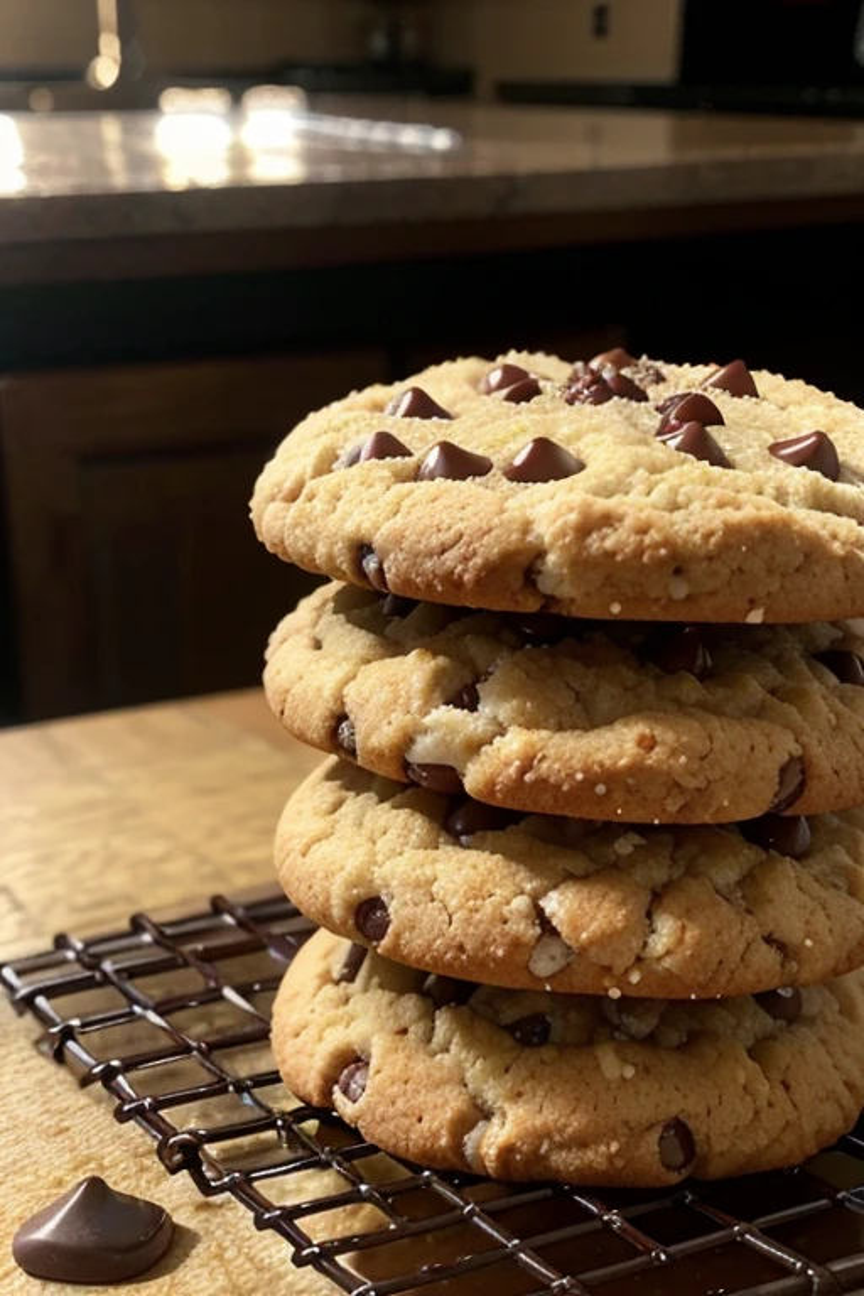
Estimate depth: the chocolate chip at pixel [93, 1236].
29.0 centimeters

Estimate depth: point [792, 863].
30.4 centimeters

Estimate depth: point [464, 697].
29.7 centimeters

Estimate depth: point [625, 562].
28.2 centimeters

